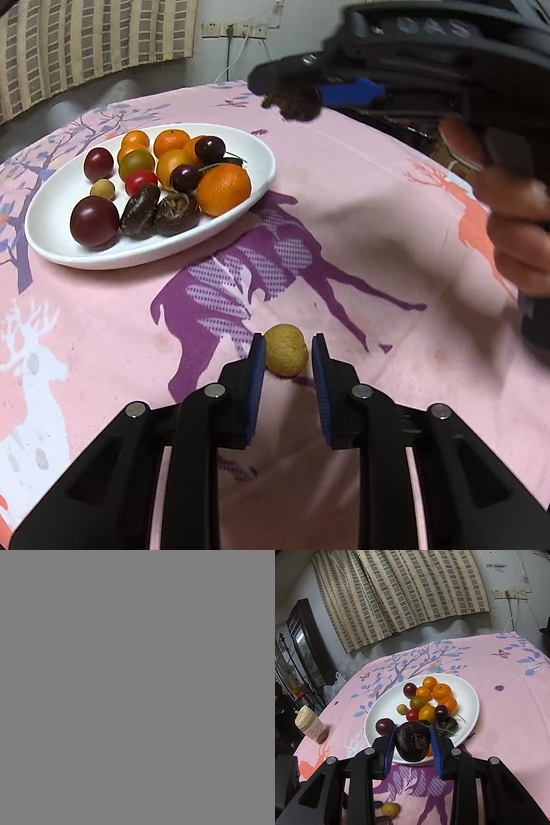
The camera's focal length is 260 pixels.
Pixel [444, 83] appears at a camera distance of 0.066 metres.
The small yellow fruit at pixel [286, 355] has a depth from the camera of 0.123 metres.
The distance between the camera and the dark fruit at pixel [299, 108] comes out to 0.112 metres.
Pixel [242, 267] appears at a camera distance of 0.183 metres.
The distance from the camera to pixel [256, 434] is 0.113 metres.
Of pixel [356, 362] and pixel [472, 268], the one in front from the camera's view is pixel [356, 362].
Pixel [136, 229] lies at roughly 0.168 metres from the camera.
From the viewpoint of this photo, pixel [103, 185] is 0.199 metres away.
